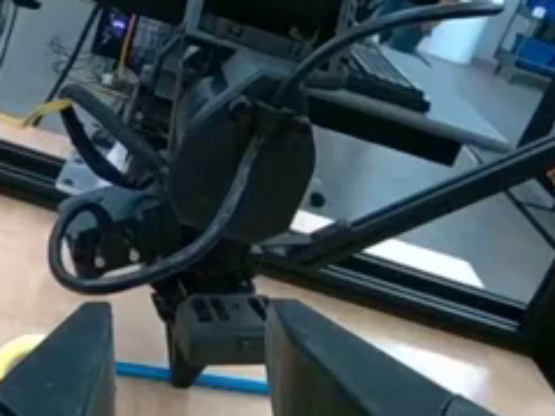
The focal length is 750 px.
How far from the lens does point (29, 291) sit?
0.50m

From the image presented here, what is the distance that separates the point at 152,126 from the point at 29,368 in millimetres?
515

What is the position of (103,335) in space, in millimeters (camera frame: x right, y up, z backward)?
(-21, -16, -90)

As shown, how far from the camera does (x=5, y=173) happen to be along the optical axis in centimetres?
61.4

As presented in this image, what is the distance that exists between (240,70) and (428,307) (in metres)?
0.39

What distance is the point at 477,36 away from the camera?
5.25m

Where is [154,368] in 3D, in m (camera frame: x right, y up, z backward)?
(-0.081, -0.104, -0.482)

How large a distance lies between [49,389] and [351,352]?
0.04 meters

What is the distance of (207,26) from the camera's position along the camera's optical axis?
1.251ft

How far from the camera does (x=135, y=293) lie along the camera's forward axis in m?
0.56

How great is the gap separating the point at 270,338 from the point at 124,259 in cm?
31.8

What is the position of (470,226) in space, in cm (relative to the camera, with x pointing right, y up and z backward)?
(84.9, -8.3, -368.8)

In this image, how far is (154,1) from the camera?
1.05 meters

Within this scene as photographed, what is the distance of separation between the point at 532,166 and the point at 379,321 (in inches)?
6.86

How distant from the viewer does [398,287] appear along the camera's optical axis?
70.7cm

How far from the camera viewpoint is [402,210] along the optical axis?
2.161ft

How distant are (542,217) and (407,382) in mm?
4169

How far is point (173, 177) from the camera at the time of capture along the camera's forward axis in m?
0.33
